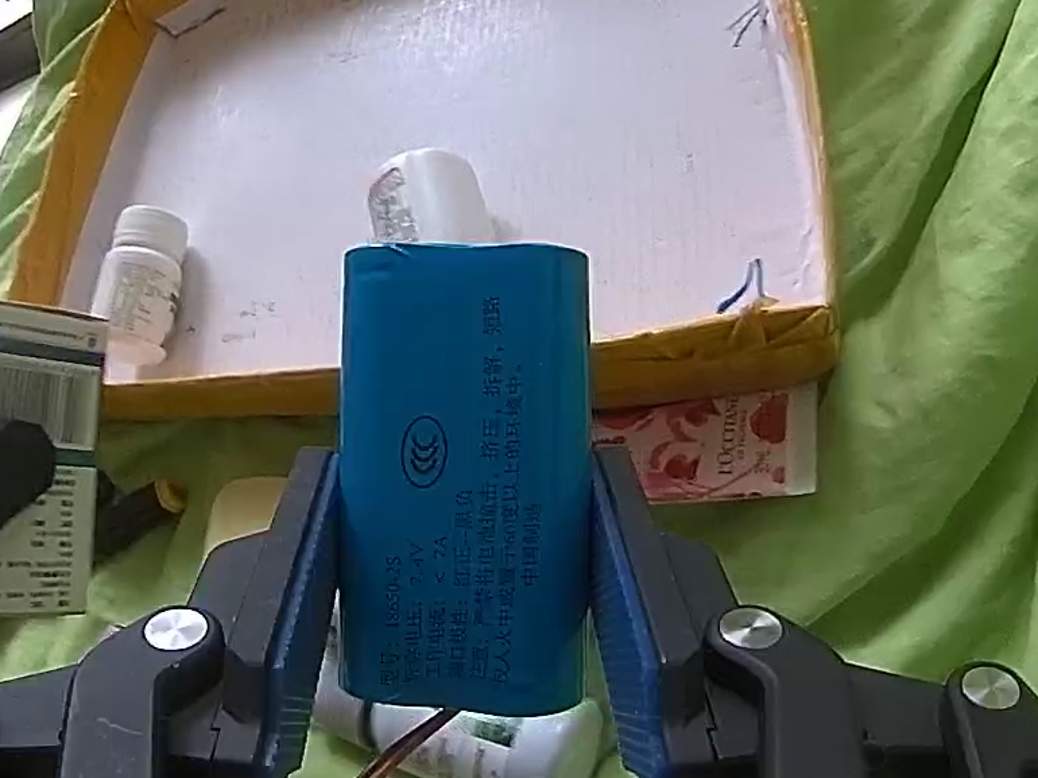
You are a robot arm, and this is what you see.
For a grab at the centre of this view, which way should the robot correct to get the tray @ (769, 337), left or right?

right

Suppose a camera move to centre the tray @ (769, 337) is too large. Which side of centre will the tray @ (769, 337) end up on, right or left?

left

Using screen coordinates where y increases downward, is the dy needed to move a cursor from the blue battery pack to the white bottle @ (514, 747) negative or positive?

positive

